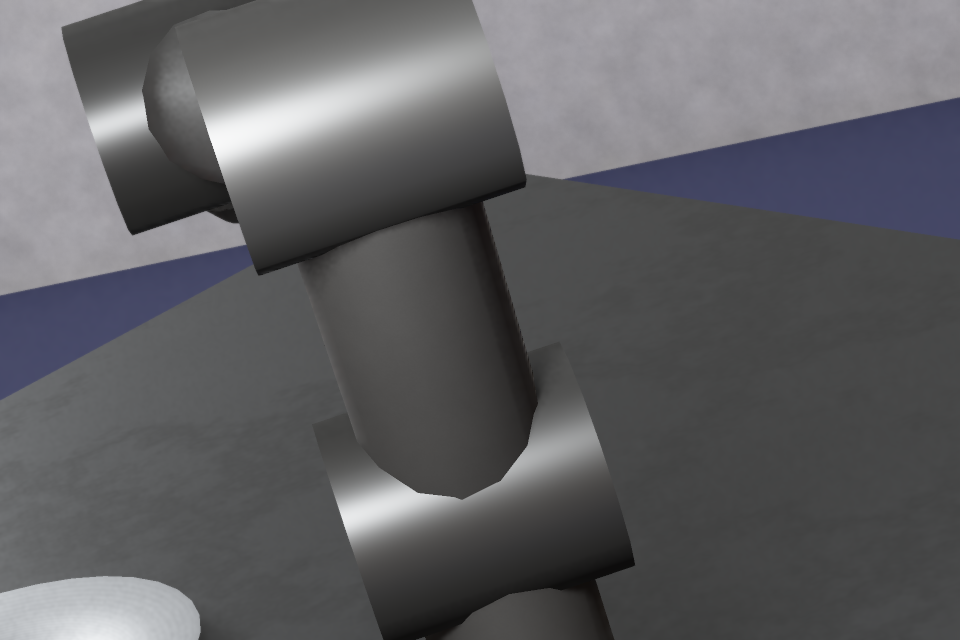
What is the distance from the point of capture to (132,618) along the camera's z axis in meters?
1.83

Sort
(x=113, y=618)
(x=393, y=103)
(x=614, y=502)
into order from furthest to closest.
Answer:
1. (x=113, y=618)
2. (x=614, y=502)
3. (x=393, y=103)

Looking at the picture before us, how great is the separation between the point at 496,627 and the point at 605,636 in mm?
54

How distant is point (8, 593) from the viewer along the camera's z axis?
1.89 metres

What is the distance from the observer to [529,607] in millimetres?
1440

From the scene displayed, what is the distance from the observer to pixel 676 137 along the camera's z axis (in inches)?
178.53

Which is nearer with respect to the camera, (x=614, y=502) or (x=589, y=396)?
(x=614, y=502)

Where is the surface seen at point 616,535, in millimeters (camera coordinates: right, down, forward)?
(54, 85, 1426)

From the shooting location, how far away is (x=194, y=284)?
15.194 ft

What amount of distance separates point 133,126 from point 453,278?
9.91 inches

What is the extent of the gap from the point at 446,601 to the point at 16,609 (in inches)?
20.00

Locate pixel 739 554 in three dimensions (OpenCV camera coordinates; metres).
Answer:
(0.123, 0.111, 1.717)

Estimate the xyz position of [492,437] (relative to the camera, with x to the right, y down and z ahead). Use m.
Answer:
(0.005, 0.045, 1.401)

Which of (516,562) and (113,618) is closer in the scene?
(516,562)

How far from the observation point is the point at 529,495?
1.41 m

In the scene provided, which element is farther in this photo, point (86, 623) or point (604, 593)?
point (86, 623)

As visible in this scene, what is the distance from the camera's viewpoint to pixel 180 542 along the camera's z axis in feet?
6.33

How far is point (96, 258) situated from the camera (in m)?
4.77

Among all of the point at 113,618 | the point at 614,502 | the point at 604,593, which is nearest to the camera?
the point at 614,502

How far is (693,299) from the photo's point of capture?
2034 mm

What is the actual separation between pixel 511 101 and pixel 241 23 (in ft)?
10.68

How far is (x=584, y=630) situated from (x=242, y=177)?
27.1 centimetres
